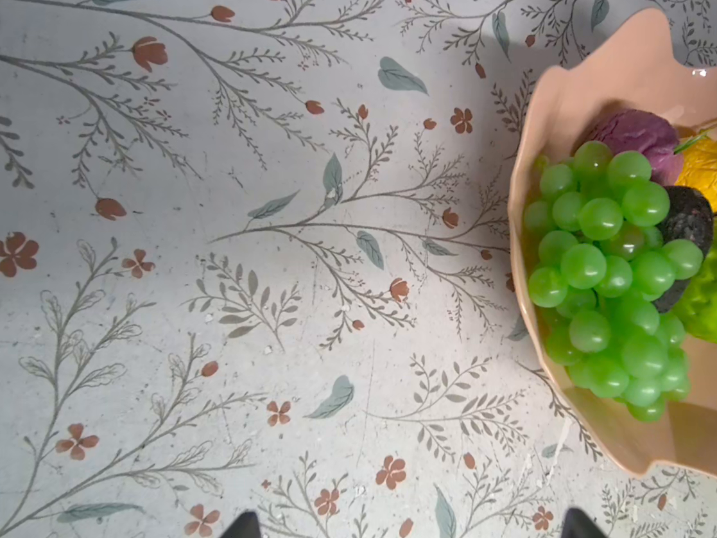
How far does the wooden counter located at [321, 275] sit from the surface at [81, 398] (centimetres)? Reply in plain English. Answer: I can't see the wooden counter here.
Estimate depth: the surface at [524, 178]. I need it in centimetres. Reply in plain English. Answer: I'd say 22.0 cm.
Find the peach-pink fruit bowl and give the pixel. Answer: [711, 456]
